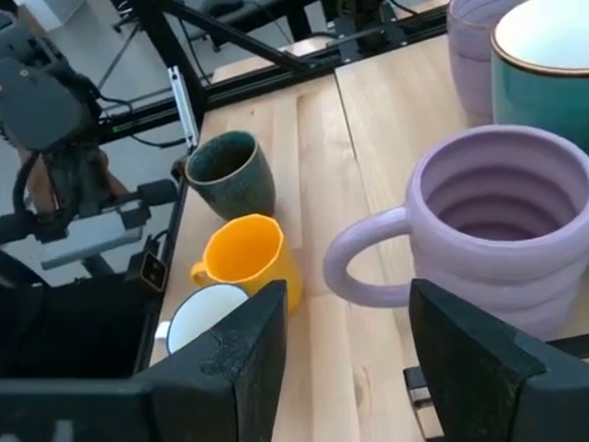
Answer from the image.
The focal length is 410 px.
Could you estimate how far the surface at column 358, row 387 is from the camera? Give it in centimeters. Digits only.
39.1
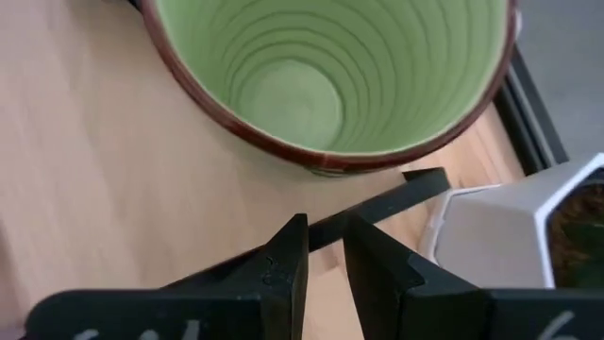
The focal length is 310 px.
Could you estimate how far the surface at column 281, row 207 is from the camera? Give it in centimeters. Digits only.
17.0
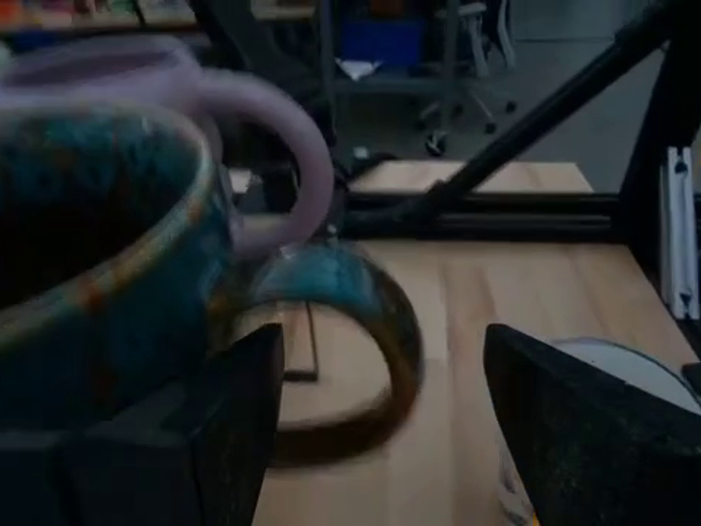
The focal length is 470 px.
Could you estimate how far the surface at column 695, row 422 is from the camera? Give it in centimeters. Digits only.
6.3
